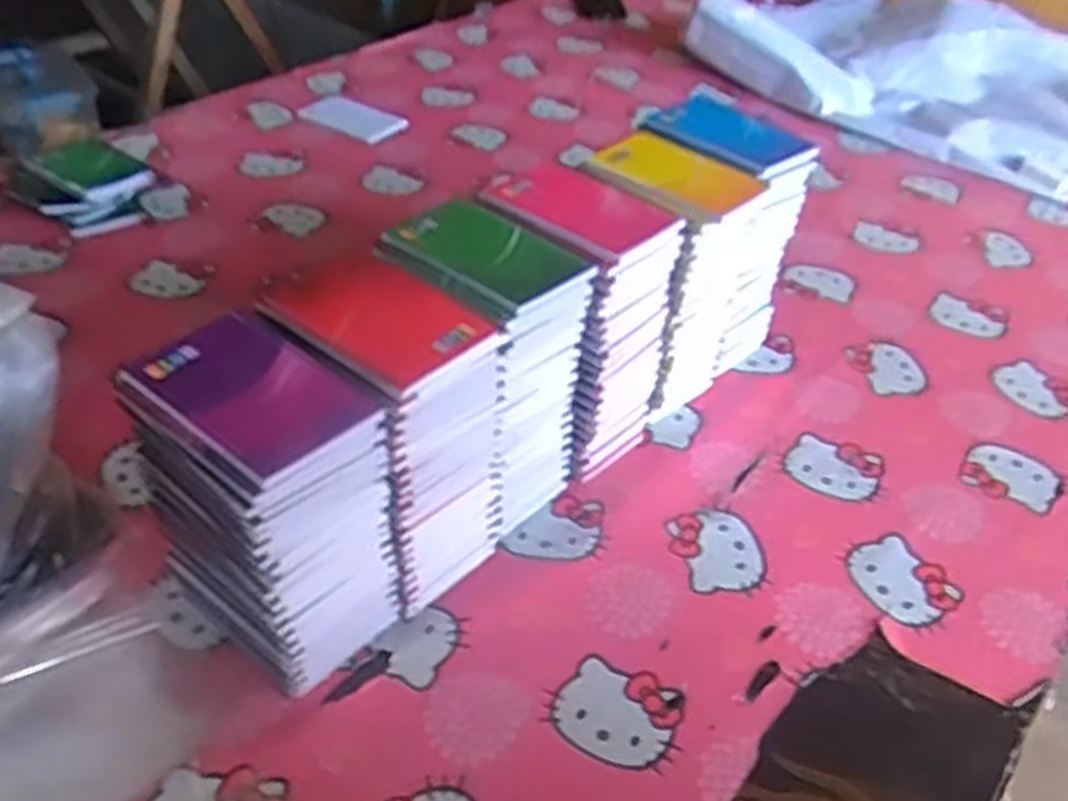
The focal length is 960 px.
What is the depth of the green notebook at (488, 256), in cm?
65.2
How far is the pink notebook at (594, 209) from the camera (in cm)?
70.3
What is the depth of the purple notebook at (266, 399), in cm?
52.8
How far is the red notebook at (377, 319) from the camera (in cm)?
57.9
